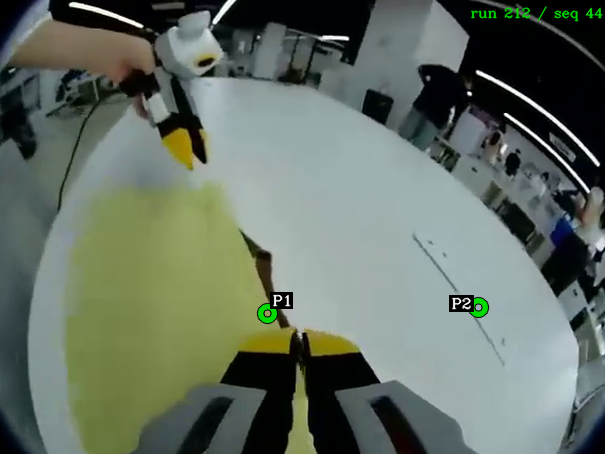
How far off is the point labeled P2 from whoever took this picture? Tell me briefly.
The camera is 263 mm from the point labeled P2.
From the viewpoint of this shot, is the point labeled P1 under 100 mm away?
no
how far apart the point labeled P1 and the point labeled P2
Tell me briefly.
Somewhere around 330 mm.
